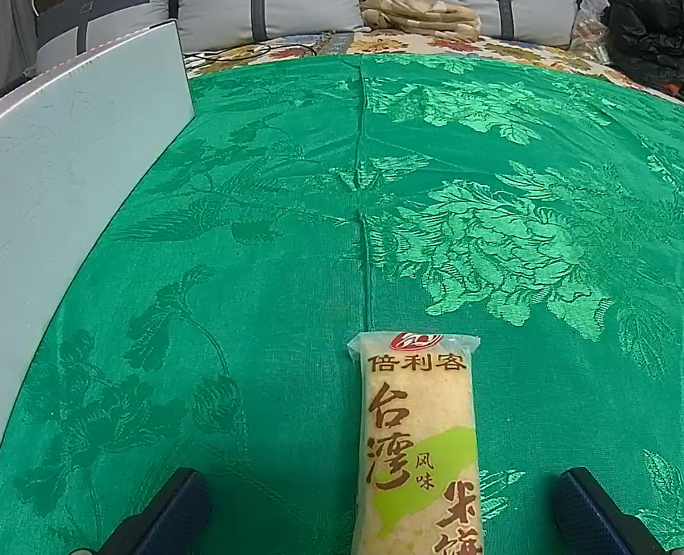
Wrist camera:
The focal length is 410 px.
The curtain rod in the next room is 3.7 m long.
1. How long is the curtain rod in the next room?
The curtain rod is 3.7 m long.
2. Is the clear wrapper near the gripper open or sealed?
It looks sealed
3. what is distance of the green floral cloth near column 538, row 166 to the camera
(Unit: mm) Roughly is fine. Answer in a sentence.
The green floral cloth near column 538, row 166 sits 236 millimetres from the camera.
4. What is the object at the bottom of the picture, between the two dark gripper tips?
A packaged snack
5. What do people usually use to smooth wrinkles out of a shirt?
An iron
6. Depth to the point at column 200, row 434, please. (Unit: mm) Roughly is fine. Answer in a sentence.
The camera is separated from the point at column 200, row 434 by 121 millimetres.
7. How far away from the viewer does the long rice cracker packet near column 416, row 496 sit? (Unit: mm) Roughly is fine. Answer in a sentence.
From where the picture was taken, the long rice cracker packet near column 416, row 496 is about 86 millimetres away.
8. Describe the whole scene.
A wrapped rice cracker with Chinese writing lies on a shiny green cloth with a flower and leaf pattern. Two dark gripper tips show at the bottom, and a white panel stands on the left. At the back there are grey cushions with dark stripes, a patterned floral cloth and a black plastic-looking bundle.
